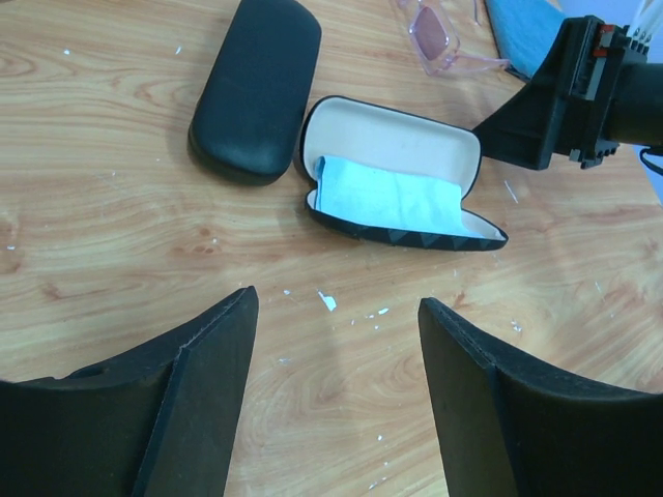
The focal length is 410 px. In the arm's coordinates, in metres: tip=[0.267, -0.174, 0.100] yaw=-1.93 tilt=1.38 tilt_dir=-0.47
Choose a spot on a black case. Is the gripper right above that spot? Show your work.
Black case: pixel (244, 128)
Spot straight below the gripper: (255, 351)
Offset right in the image ~ -0.033 m
Offset up in the image ~ 0.114 m
Image right, in the arm's axes = (cos(yaw), sin(yaw)) = (cos(-1.93), sin(-1.93)) = (-0.352, -0.936)
Image up, in the arm's axes = (-sin(yaw), cos(yaw)) = (0.936, -0.352)
Move = offset right * image right + offset up * image up = -0.033 * (-0.352, -0.936) + 0.114 * (0.936, -0.352) = (0.118, -0.009) m
New position = tip + move = (0.267, -0.174) + (0.118, -0.009) = (0.385, -0.183) m
Length of the move = sqrt(0.118**2 + (-0.009)**2) = 0.118 m
Lined up (within 0.02 m)? 0.118 >= 0.02, so no
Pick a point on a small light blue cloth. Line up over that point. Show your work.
Small light blue cloth: pixel (359, 194)
Spot straight below the gripper: (255, 351)
Offset right in the image ~ 0.055 m
Offset up in the image ~ 0.112 m
Image right, in the arm's axes = (cos(yaw), sin(yaw)) = (cos(-1.93), sin(-1.93)) = (-0.352, -0.936)
Image up, in the arm's axes = (-sin(yaw), cos(yaw)) = (0.936, -0.352)
Move = offset right * image right + offset up * image up = 0.055 * (-0.352, -0.936) + 0.112 * (0.936, -0.352) = (0.085, -0.091) m
New position = tip + move = (0.267, -0.174) + (0.085, -0.091) = (0.352, -0.265) m
Length of the move = sqrt(0.085**2 + (-0.091)**2) = 0.125 m
Already lined up (within 0.02 m)? 0.125 >= 0.02, so no
